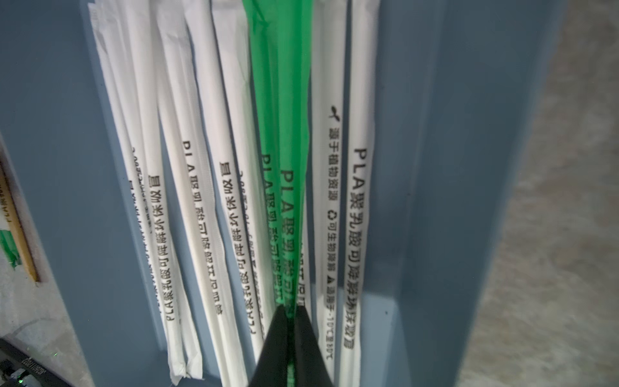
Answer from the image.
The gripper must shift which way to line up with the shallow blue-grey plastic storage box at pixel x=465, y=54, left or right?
Pretty sure it's right.
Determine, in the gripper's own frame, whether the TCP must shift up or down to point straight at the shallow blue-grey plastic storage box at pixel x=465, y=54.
The gripper should go up.
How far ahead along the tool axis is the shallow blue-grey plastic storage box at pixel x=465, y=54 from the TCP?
1.8 cm forward.
